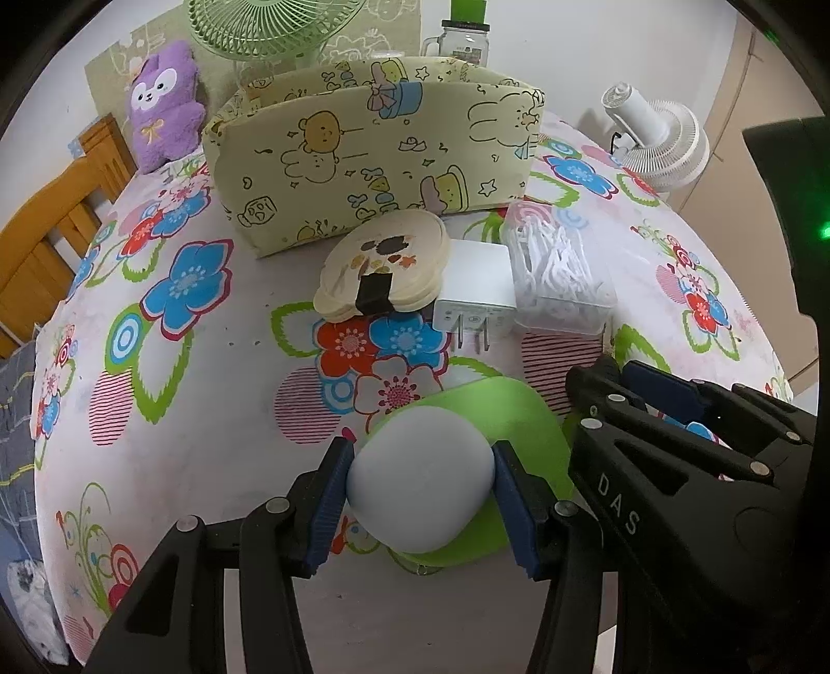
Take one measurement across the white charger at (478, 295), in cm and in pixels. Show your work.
Physical span ≈ 3.6 cm
Endpoints: (440, 291), (514, 299)
Span in the image = √((514 − 440)² + (299 − 291)²) = 74 px
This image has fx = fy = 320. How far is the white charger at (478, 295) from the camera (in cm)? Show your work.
Distance from the camera = focal length × physical span ÷ span in the image = 320 × 3.6 ÷ 74 = 15.6 cm
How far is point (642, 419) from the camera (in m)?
0.08
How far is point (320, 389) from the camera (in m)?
0.15
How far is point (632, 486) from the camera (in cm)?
5.5
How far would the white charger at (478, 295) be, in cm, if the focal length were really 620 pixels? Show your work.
Distance from the camera = focal length × physical span ÷ span in the image = 620 × 3.6 ÷ 74 = 30.2 cm
